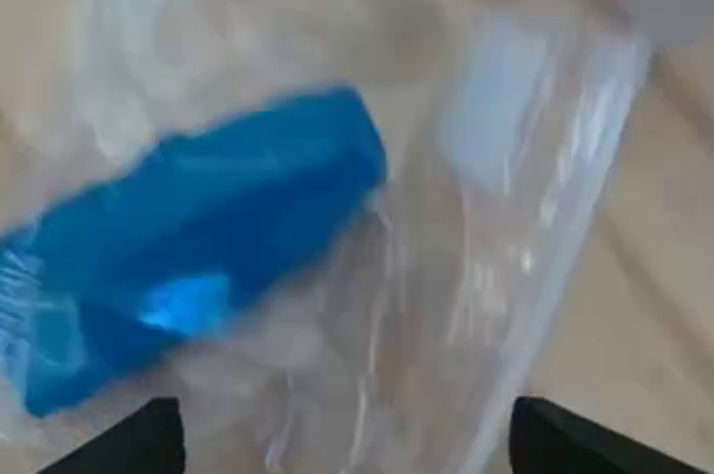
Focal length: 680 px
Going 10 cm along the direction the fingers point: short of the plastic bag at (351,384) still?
nope
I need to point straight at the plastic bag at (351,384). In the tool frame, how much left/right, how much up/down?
0.6 cm to the right / 3.2 cm down
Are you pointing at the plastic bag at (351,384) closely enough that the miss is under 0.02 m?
nope
